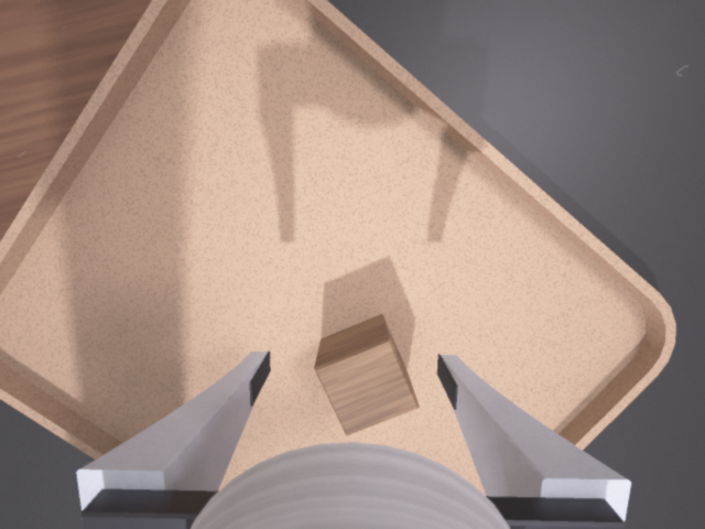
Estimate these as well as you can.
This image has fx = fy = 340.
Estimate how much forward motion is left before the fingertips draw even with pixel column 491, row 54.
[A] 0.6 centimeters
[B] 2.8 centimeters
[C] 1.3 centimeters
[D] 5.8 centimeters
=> D
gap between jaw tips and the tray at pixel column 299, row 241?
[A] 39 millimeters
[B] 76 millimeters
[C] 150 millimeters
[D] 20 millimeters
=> B
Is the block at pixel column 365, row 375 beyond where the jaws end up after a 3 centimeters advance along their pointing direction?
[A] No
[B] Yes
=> A
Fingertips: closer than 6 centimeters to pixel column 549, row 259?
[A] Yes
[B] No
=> B
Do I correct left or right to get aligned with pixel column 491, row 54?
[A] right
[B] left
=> A
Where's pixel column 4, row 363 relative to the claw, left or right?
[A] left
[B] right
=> A
